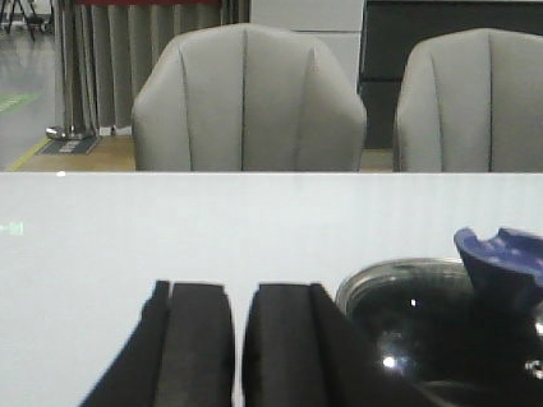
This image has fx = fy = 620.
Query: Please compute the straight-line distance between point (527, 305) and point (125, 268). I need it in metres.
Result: About 0.38 meters.
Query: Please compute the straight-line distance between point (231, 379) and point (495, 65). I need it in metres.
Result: About 1.39 meters.
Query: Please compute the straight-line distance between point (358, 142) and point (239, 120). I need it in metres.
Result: About 0.26 meters.
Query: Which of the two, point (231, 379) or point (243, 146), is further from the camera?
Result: Point (243, 146).
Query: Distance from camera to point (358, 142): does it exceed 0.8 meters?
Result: Yes.
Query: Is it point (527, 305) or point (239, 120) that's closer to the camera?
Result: Point (527, 305).
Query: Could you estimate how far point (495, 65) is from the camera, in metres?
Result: About 1.36 meters.
